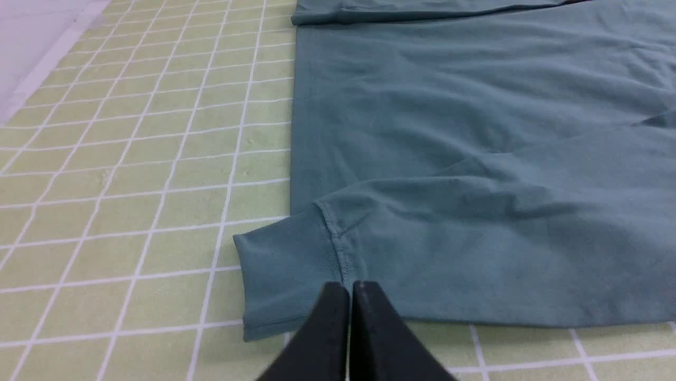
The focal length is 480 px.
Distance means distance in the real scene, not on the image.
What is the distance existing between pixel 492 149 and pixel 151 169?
25.8 cm

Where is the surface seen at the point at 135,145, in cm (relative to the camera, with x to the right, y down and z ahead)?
(-16.9, -4.3, 39.7)

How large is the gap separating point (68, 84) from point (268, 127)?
0.807 feet

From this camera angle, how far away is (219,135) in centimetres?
39.6

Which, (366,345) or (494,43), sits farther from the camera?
(494,43)

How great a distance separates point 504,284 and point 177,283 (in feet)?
0.617

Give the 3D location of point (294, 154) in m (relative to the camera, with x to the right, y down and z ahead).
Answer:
(-0.035, -0.032, 0.365)

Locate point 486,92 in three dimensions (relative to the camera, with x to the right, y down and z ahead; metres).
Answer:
(0.122, -0.087, 0.400)

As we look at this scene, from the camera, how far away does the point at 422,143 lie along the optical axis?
358 millimetres

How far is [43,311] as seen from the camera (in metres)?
0.279

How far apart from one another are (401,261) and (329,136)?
0.137 meters

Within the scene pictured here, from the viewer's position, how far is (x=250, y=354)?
0.804 ft

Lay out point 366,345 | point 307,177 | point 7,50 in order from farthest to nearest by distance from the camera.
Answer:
1. point 7,50
2. point 307,177
3. point 366,345

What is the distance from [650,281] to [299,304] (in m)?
0.187

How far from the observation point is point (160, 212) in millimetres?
332

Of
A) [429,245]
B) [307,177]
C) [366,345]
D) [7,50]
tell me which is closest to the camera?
[366,345]

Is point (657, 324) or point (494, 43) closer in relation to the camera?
point (657, 324)

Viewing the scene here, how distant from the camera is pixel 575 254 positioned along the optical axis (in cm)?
27.1

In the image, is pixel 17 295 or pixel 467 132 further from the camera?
pixel 467 132

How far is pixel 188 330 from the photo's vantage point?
0.852 feet

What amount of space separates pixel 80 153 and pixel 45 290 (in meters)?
0.144

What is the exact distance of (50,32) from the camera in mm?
607

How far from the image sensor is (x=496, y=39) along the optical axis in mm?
460
